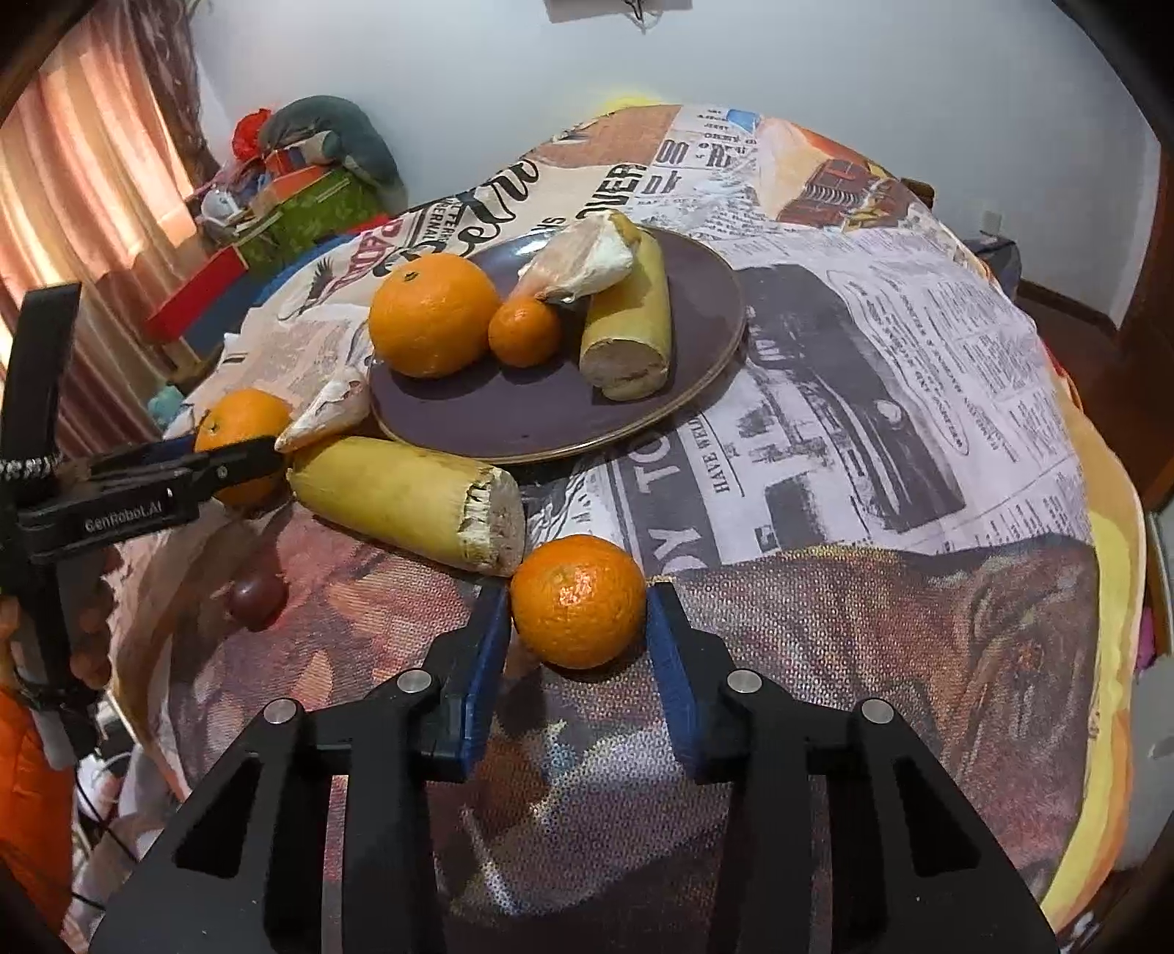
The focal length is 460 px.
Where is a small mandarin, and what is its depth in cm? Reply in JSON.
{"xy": [578, 600], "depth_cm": 10.5}
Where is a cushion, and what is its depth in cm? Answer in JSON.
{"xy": [356, 131], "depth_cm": 107.0}
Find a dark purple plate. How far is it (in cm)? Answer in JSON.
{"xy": [514, 419], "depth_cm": 19.3}
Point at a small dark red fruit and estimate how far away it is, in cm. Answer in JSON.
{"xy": [255, 599], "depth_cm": 14.2}
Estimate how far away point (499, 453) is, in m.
0.167
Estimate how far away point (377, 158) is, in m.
1.178
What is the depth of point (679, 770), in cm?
9.8
